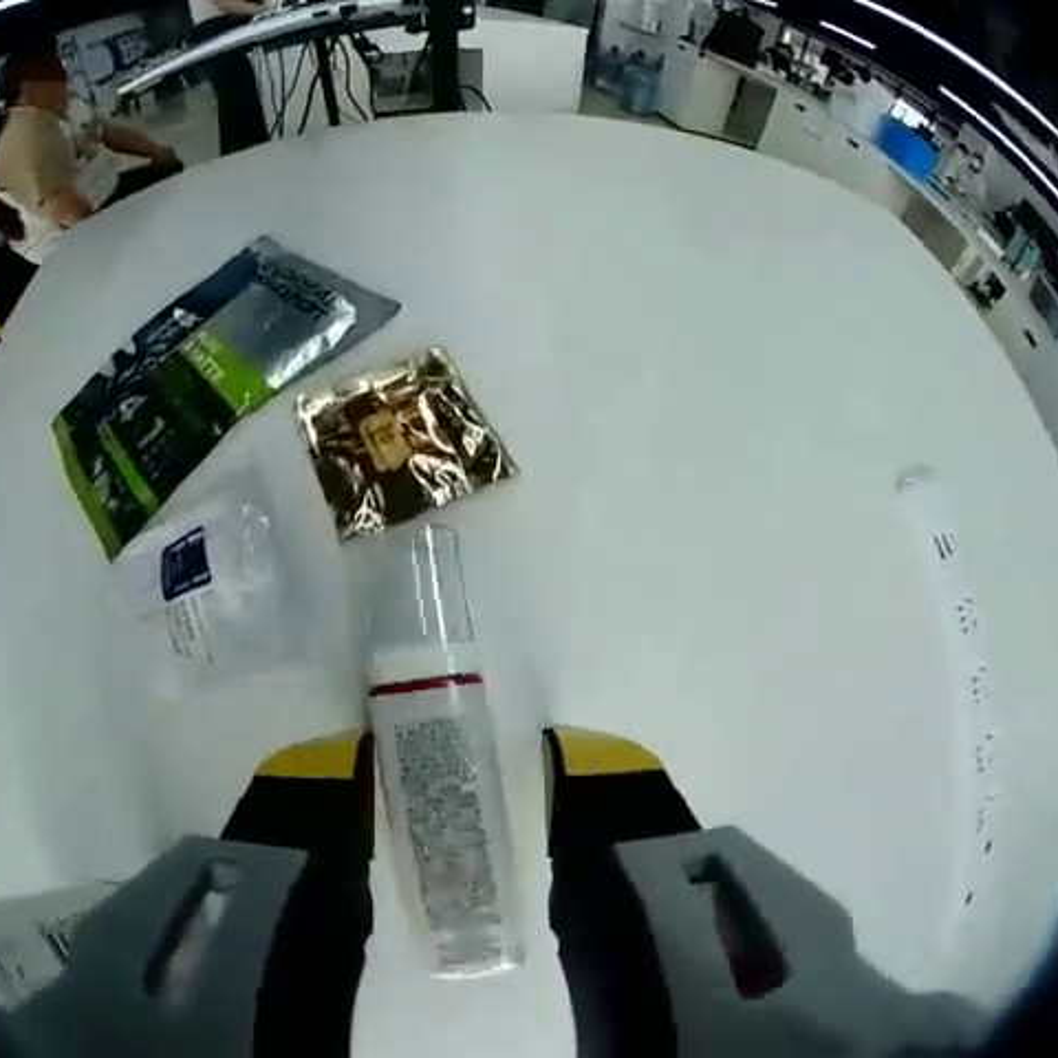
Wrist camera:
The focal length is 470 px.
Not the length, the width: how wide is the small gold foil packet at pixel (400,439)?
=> 6.1 centimetres
